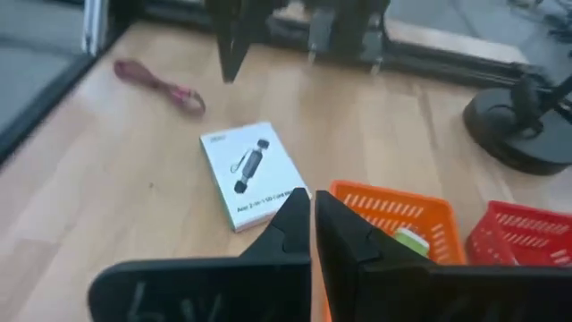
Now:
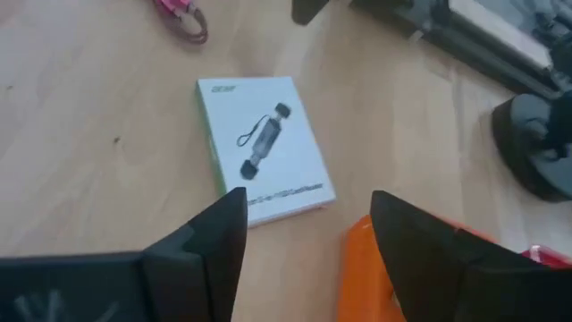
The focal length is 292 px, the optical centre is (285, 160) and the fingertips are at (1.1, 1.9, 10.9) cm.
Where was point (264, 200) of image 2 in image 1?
[253, 205]
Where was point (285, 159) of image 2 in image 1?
[268, 175]
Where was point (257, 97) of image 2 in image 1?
[243, 139]
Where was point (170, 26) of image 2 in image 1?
[180, 108]
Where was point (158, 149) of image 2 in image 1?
[178, 187]
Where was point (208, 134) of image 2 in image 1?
[210, 169]
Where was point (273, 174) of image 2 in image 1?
[258, 187]
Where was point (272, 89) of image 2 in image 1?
[253, 132]
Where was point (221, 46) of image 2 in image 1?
[216, 113]
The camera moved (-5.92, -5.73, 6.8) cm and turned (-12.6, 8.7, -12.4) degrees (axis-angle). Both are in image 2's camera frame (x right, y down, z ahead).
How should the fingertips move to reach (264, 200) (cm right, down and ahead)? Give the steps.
Same point in image 1: (253, 205)
Lens distortion: small
Corrected for the turn = (253, 205) rotated by (12.6, -8.7, 12.4) degrees = (205, 128)
Parallax in y = 128 - 200 = -72 px
Pixels from centre = 128 - 160 = -32 px
Depth = (focal length × move down - pixels from centre × move ahead) / parallax = (292 × (-5.73) - (-32) × 6.8) / (-72) = (-1673.16 - (-217.6)) / (-72) = -1455.56 / (-72) = 20.2 cm
Right of the camera = (x - centre x) × depth / focal length = (264 - 285) × 20.2 / 292 = -1.5 cm
Down from the camera = (y - centre y) × depth / focal length = (200 - 160) × 20.2 / 292 = 2.8 cm
From the fingertips = (right, down, depth) - fingertips = (-1.5, 2.8, 20.2) - (1.1, 1.9, 10.9) = (-2.6, 0.9, 9.3) cm
Between the fingers? no
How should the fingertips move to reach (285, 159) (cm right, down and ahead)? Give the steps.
Same point in image 1: (268, 175)
Lens distortion: small
Corrected for the turn = (268, 175) rotated by (12.6, -8.7, 12.4) degrees = (227, 101)
Parallax in x = 227 - 285 = -58 px
Pixels from centre = 227 - 285 = -58 px
Depth = (focal length × move right - pixels from centre × move ahead) / parallax = (292 × (-5.92) - (-58) × 6.8) / (-58) = (-1728.64 - (-394.4)) / (-58) = -1334.24 / (-58) = 23.0 cm
Right of the camera = (x - centre x) × depth / focal length = (285 - 285) × 23.0 / 292 = 0.0 cm
Down from the camera = (y - centre y) × depth / focal length = (159 - 160) × 23.0 / 292 = -0.1 cm
From the fingertips = (right, down, depth) - fingertips = (0.0, -0.1, 23.0) - (1.1, 1.9, 10.9) = (-1.1, -2.0, 12.1) cm
Between the fingers? no
